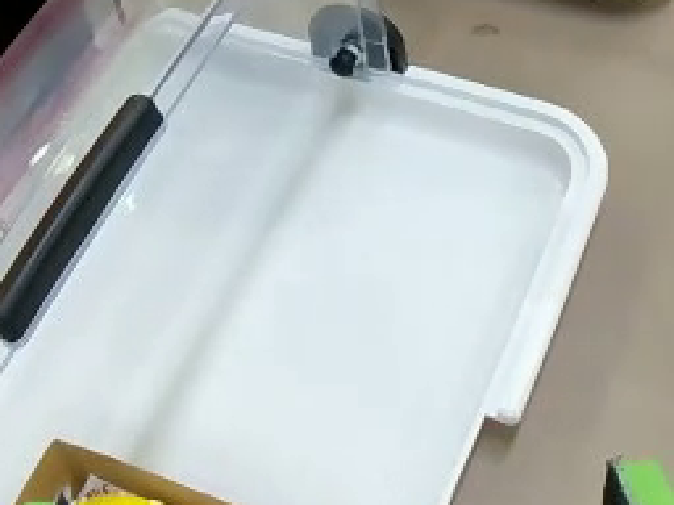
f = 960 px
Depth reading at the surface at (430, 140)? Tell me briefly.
It's 53.1 cm away.
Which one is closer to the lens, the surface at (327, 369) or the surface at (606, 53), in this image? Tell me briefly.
The nearer one is the surface at (327, 369).
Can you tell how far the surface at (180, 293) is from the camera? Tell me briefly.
I'd say 49.9 cm.
